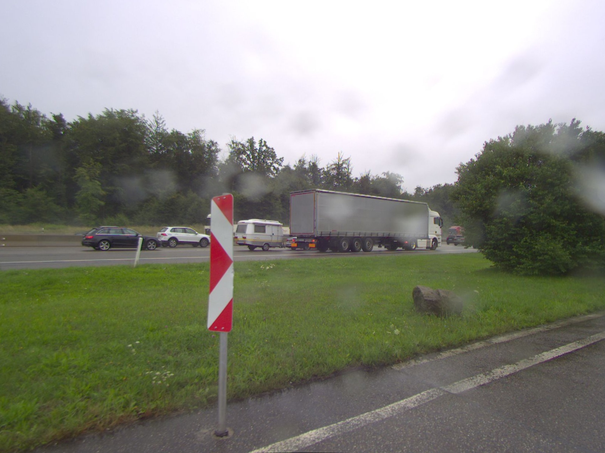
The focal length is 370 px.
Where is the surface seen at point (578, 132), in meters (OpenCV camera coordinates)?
(9.43, -3.09, 12.68)

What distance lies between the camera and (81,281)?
959 centimetres

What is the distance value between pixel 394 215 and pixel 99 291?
2457 cm

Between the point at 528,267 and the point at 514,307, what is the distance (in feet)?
23.1

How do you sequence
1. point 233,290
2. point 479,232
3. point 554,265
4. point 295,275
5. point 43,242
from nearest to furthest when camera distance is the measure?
1. point 233,290
2. point 295,275
3. point 554,265
4. point 479,232
5. point 43,242

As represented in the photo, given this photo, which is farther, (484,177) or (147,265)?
(484,177)

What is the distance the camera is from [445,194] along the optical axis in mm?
15387

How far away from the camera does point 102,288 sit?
9.01 metres

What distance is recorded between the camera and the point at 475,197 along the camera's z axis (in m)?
13.2

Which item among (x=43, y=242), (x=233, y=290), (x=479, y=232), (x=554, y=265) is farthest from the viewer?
(x=43, y=242)

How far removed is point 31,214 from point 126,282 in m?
67.6

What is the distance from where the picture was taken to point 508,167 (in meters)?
12.7

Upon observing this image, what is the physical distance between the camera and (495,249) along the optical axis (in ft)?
43.8

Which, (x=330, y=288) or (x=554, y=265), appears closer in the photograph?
(x=330, y=288)

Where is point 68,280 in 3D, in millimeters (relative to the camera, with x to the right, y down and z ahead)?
(-6009, 1329, 9588)

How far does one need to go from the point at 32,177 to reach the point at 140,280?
274 feet

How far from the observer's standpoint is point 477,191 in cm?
1312

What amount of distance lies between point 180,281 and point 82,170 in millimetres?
66193

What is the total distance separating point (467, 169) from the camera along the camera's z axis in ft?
47.2

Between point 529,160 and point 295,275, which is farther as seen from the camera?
point 529,160

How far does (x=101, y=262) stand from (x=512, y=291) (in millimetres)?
11412

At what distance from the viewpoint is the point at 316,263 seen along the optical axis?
48.8 ft

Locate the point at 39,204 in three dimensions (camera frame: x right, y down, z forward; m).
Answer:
(-44.38, -3.60, 63.13)
